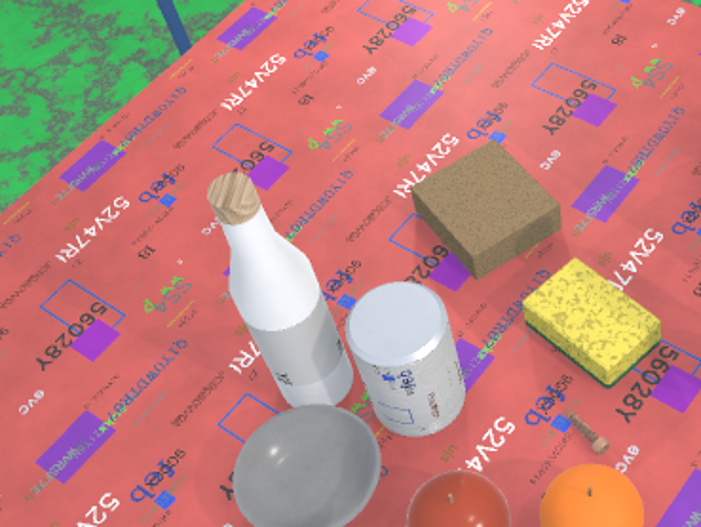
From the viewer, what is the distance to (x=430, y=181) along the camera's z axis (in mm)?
957

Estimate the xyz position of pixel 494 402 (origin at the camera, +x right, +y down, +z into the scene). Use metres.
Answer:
(0.113, 0.109, 0.846)

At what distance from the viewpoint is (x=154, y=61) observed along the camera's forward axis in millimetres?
2399

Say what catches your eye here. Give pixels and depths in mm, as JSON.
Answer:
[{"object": "bowl", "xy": [306, 472], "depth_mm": 839}]

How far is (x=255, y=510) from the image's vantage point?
0.812 meters

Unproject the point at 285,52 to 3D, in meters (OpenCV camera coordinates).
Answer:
(-0.063, -0.213, 1.150)

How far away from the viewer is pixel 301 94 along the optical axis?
1.108m

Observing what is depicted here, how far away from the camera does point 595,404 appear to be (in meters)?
0.825

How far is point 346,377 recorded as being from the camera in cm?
87.2

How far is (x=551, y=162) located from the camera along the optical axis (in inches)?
38.84

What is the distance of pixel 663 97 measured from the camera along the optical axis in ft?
3.304
